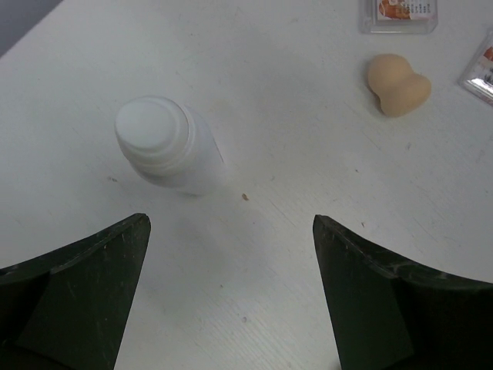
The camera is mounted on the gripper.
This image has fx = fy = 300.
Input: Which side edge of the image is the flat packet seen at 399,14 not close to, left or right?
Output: left
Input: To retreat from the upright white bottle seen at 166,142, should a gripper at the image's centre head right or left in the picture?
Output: right
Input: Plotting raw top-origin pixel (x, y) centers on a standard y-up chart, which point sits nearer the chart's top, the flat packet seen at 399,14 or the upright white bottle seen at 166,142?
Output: the upright white bottle
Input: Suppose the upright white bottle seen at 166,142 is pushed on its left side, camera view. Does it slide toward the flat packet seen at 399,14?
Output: yes
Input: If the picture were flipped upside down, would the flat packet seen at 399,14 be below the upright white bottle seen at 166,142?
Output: yes
